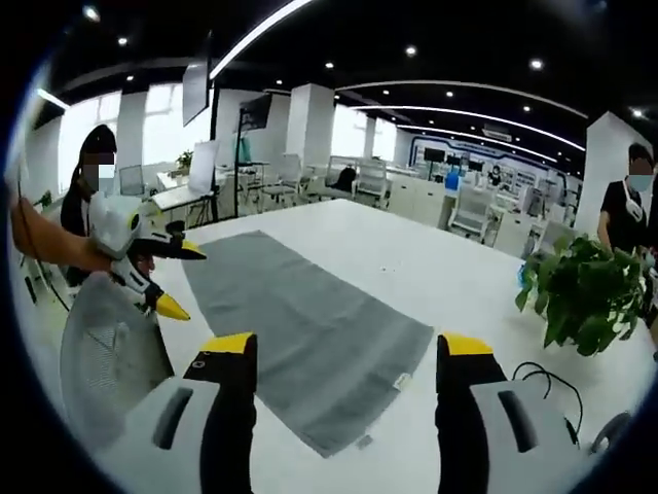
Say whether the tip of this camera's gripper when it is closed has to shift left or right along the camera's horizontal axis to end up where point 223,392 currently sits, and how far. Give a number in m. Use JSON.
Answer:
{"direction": "left", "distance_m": 0.052}

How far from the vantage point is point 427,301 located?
0.512m

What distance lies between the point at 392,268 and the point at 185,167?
335.2 cm

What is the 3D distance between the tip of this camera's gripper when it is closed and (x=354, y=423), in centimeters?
22.8

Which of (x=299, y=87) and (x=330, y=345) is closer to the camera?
(x=330, y=345)

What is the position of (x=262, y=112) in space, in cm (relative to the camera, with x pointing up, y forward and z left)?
(122.5, 173.4, 74.0)

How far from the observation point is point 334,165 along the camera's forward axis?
3.313 m

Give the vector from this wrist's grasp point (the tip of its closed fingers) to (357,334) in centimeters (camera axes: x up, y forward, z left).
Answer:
(-13.0, 27.1, -2.3)

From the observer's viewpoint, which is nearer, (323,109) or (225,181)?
(225,181)

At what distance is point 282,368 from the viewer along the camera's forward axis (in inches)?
12.05

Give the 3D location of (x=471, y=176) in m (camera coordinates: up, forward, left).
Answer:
(1.013, 2.892, -2.084)

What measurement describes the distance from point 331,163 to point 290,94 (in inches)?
120.49

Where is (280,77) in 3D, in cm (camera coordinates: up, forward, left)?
(366.4, 375.7, 134.4)

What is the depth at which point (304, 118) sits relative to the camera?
4.198 m

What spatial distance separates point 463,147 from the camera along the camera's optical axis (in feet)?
18.022

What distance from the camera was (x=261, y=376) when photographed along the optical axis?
11.22 inches

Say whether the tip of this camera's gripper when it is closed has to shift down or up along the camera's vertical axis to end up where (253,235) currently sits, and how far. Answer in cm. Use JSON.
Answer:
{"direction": "up", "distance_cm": 7.6}

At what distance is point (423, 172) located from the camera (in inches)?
228.54

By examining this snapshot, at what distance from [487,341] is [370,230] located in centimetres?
68.0

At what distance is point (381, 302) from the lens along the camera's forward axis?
1.642 ft

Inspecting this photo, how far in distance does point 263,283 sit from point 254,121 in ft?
6.301

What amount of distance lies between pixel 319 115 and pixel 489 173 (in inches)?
186.13

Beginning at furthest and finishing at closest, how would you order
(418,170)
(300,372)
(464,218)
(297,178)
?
1. (418,170)
2. (297,178)
3. (464,218)
4. (300,372)

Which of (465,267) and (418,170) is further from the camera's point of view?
(418,170)

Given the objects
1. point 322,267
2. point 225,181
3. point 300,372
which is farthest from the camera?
point 225,181

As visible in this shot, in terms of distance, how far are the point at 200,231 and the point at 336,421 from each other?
835 mm

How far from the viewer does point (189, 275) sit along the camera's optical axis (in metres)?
0.493
